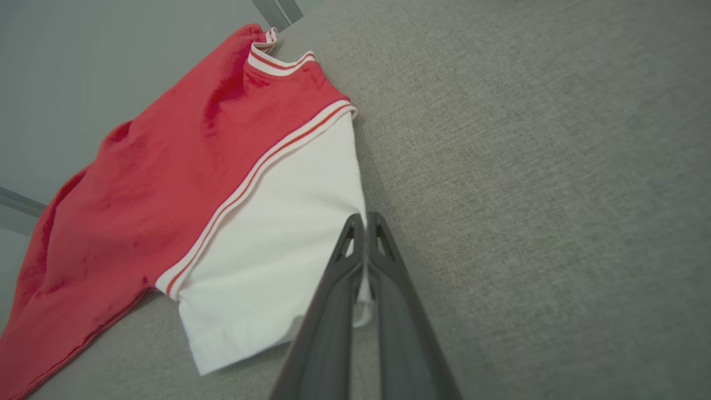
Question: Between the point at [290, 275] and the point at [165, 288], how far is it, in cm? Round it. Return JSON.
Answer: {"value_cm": 9}

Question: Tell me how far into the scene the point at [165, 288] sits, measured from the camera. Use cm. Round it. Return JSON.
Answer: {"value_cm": 16}

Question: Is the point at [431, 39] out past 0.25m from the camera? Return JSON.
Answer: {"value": false}

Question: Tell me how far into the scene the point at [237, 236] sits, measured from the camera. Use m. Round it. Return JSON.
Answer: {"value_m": 0.16}

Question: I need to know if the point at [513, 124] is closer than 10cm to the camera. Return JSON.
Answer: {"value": false}

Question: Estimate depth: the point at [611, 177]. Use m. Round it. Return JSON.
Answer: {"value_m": 0.10}

